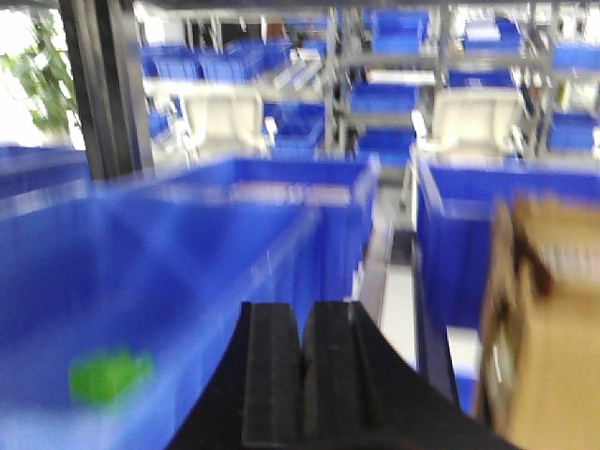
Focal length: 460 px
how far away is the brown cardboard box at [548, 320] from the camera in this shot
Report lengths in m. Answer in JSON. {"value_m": 0.231}
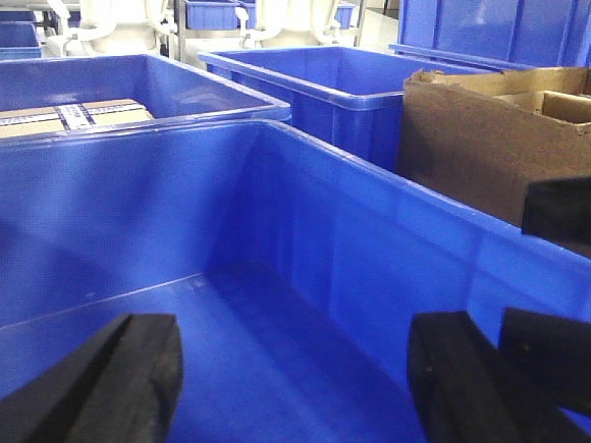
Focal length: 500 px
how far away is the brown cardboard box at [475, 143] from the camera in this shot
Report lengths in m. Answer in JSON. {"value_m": 0.515}
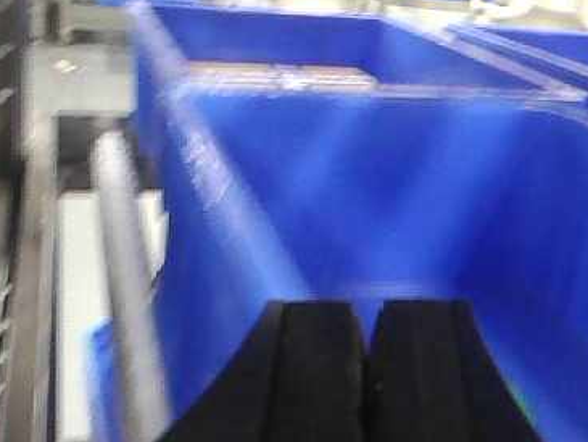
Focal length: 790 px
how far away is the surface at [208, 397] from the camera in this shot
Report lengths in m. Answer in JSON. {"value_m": 0.094}
